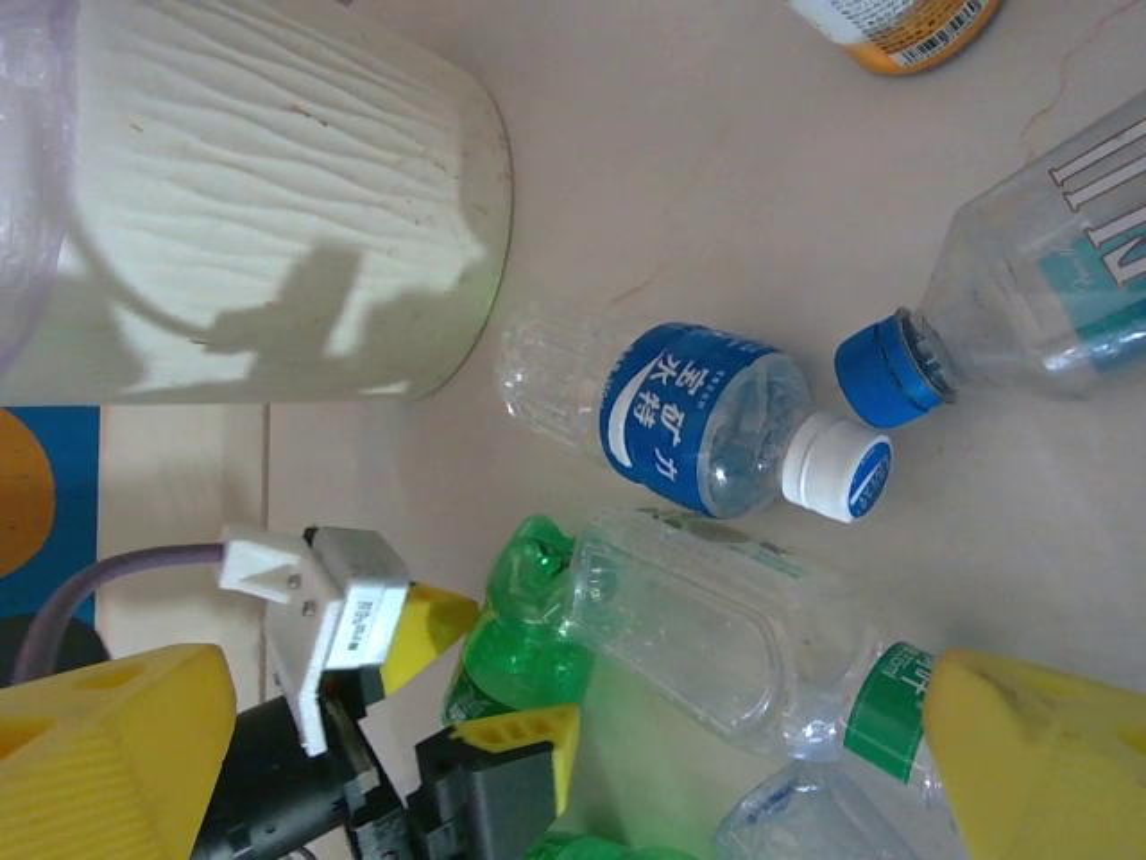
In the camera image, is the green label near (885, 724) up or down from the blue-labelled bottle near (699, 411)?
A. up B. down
B

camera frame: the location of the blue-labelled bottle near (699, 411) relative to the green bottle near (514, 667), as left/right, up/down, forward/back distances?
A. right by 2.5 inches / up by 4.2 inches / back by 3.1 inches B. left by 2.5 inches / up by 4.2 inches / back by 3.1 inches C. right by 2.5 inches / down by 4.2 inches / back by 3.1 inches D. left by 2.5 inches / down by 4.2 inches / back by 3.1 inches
A

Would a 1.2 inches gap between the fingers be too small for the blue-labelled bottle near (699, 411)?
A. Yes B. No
A

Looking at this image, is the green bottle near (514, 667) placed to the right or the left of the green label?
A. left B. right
A

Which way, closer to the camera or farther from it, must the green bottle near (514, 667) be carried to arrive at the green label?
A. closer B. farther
A

